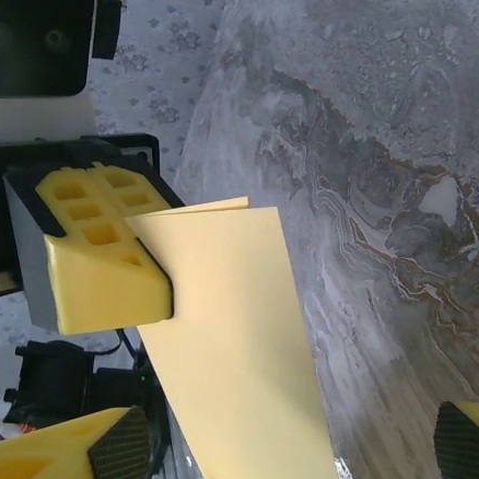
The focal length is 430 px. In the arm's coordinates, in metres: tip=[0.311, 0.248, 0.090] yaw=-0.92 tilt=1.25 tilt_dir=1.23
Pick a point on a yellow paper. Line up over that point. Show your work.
Yellow paper: at (233, 363)
Where the gripper would land: (317, 426)
Offset right in the image ≈ -0.025 m
Offset up in the image ≈ 0.019 m
Image right, in the arm's axes = (cos(yaw), sin(yaw)) = (cos(-0.92), sin(-0.92)) = (0.606, -0.796)
Image up, in the arm's axes = (-sin(yaw), cos(yaw)) = (0.796, 0.606)
Move = offset right * image right + offset up * image up = -0.025 * (0.606, -0.796) + 0.019 * (0.796, 0.606) = (0.000, 0.031) m
Target = tip + move = (0.311, 0.248) + (0.000, 0.031) = (0.311, 0.279) m
Distance to move = sqrt(0.000^2 + 0.031^2) = 0.031 m
Lined up to begin with (within 0.02 m)? 0.031 >= 0.02, so no
